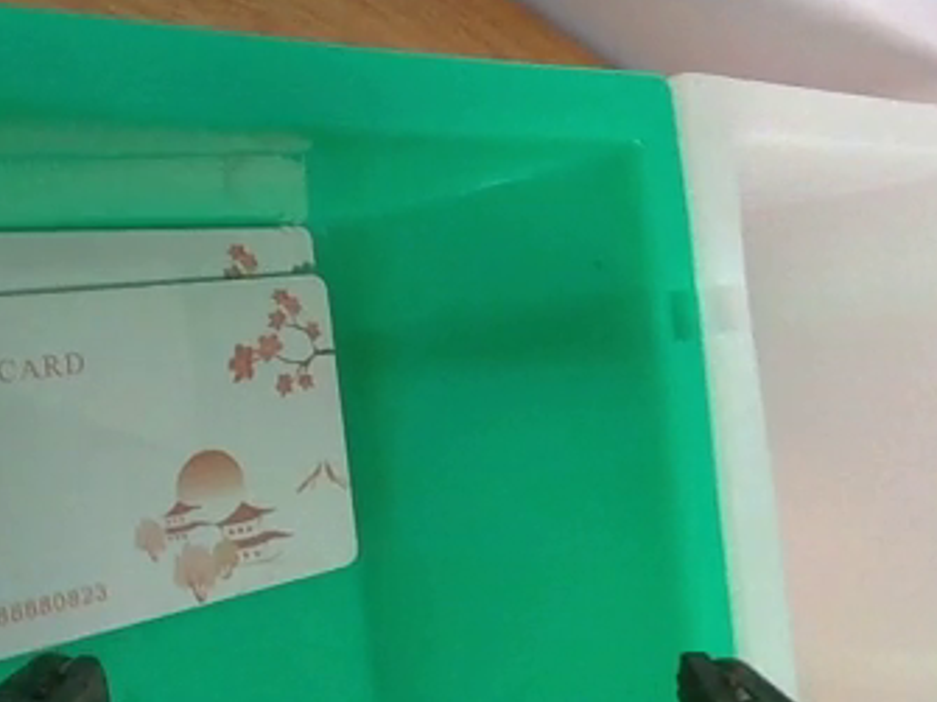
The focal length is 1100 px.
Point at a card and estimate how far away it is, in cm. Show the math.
Pixel: (127, 457)
Endpoints: (106, 291), (143, 619)
Apparent size = √((143 − 106)² + (619 − 291)²) = 330 px
Actual size ≈ 5.4 cm
Depth = focal length × actual size ÷ apparent size = 1100 × 5.4 ÷ 330 = 18.0 cm
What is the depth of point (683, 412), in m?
0.155
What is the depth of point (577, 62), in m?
0.267
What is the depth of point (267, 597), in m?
0.197
